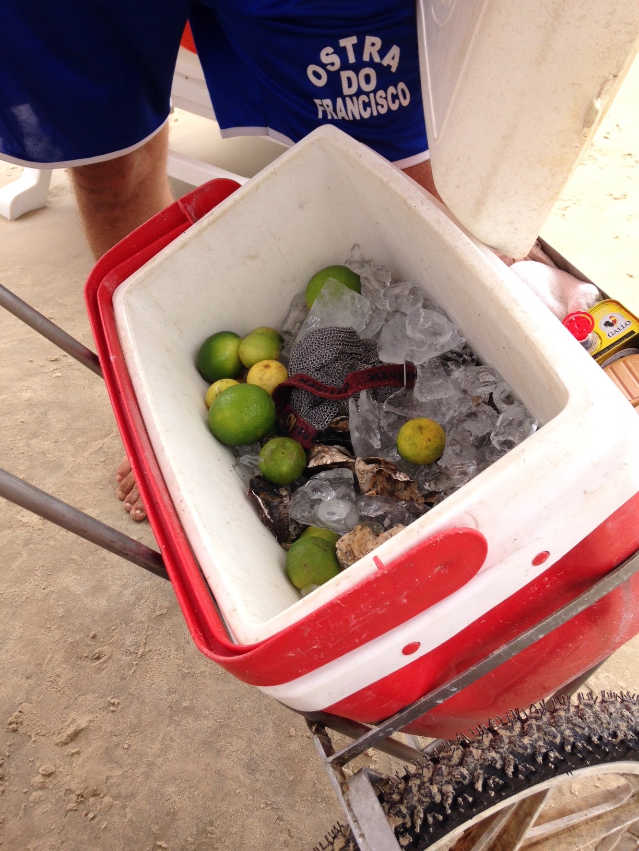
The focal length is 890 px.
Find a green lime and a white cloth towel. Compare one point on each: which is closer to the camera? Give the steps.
Green lime: at (242, 414), depth ≈ 73.2 cm
White cloth towel: at (556, 288), depth ≈ 91.6 cm
Comparison: 73.2 < 91.6
Answer: green lime
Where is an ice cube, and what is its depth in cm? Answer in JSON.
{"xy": [336, 309], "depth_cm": 78.8}
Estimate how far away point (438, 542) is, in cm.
52.6
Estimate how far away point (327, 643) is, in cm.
54.4
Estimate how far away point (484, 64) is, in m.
0.58
